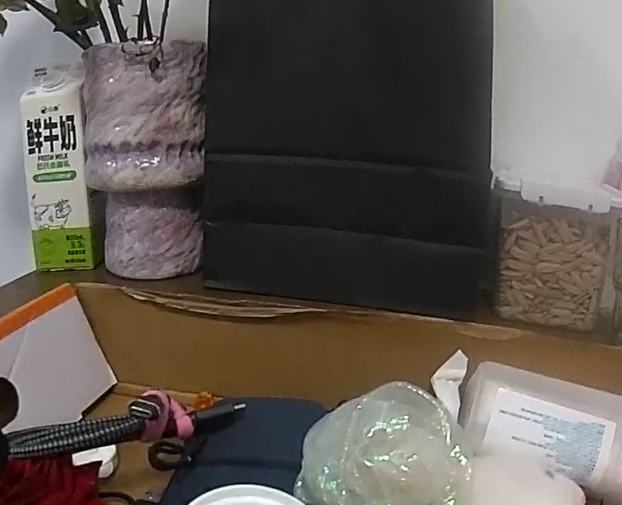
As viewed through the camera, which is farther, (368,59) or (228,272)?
(228,272)

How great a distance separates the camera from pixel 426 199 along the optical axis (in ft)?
1.636

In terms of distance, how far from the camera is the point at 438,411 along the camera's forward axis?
8.09 inches

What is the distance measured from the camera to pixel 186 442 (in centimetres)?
24.7

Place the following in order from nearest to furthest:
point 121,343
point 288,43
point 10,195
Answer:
point 121,343 → point 288,43 → point 10,195

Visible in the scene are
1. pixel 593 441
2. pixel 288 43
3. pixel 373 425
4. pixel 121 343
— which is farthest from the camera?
pixel 288 43

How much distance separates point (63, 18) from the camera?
0.532m

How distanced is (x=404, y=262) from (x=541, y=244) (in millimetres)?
120

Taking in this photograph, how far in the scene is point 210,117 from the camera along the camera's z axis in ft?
1.769

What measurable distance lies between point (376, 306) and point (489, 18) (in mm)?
271

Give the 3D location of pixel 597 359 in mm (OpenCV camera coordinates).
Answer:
(148, 47, 279)

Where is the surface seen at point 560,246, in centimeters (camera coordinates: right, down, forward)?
(21.1, -1.4, 48.0)

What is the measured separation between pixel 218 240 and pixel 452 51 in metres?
0.272

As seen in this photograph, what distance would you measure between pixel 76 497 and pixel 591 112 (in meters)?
0.559

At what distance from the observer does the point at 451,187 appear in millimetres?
489

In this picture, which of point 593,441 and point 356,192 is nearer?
point 593,441

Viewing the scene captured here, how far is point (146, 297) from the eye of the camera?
1.095 ft

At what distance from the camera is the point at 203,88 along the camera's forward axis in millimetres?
578

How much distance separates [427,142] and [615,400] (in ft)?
0.976

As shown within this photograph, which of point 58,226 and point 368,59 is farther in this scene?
point 58,226

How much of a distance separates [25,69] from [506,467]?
0.739 m

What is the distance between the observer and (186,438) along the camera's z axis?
248 mm

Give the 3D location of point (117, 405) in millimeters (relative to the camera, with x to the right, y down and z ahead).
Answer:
(-116, 89, 337)
